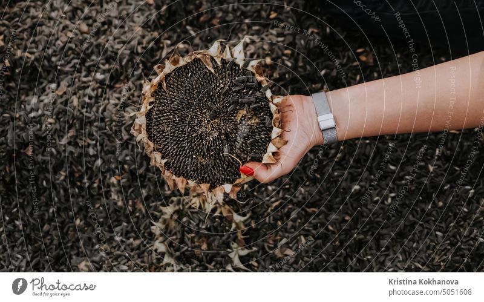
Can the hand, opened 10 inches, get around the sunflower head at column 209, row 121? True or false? True.
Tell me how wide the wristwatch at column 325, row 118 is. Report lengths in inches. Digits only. 0.7
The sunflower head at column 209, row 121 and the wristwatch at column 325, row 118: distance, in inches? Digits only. 5.5
